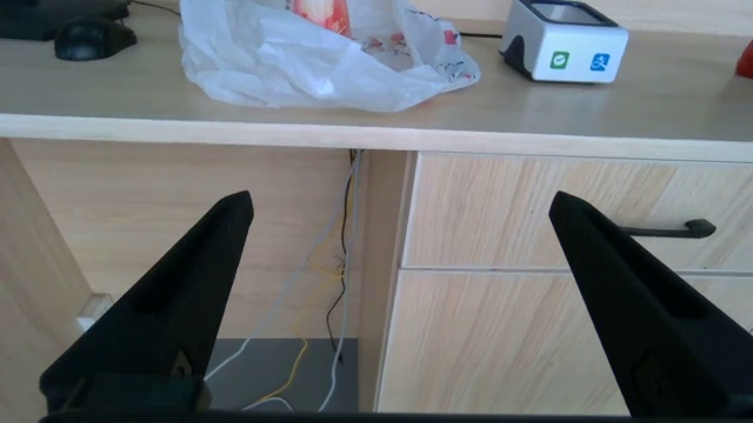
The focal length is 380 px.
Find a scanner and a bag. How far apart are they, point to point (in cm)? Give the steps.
Scanner: at (565, 42), depth ≈ 40.3 cm
Bag: at (318, 65), depth ≈ 25.4 cm
Offset across the image ≈ 25.8 cm
Depth offset = 40.3 - 25.4 = 14.9 cm
Total distance = √(offset across the image² + depth offset²) = √(25.8² + 14.9²) = 29.8 cm
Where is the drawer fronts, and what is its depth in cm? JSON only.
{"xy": [531, 235], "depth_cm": 40.9}
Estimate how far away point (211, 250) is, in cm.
9.7
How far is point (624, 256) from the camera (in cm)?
9.8
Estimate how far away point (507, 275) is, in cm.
44.8
